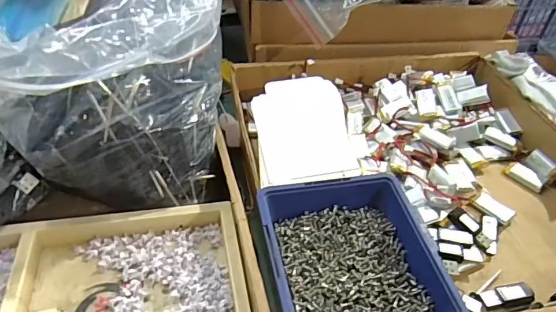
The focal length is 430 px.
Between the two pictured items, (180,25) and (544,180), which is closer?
(180,25)

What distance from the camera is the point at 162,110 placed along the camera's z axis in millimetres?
367

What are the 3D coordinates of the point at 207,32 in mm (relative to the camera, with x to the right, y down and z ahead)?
(-55, -98, 347)

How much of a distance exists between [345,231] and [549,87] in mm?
391

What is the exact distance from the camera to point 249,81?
53.0 cm

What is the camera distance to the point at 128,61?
12.13 inches

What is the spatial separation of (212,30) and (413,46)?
32.9cm

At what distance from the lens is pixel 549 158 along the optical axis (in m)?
0.466

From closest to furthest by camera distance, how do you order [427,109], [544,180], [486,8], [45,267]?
[45,267] → [544,180] → [427,109] → [486,8]

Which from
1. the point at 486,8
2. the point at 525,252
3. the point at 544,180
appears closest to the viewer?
the point at 525,252

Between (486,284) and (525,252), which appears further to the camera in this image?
(525,252)

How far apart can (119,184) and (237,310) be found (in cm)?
14.8

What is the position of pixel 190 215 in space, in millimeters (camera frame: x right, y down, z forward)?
(-77, 53, 383)

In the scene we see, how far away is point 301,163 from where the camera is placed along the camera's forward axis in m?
0.433

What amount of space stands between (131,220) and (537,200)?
1.320 feet

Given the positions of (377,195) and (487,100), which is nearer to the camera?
(377,195)

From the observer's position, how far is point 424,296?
1.009 feet

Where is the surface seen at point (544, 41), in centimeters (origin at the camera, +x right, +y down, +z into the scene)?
(98.4, -42.4, 157.3)

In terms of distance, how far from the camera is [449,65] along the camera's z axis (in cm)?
56.9

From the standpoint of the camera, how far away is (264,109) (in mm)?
472

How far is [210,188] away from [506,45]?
0.494 metres

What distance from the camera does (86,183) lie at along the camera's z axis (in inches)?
14.53

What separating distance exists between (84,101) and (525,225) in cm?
42.3
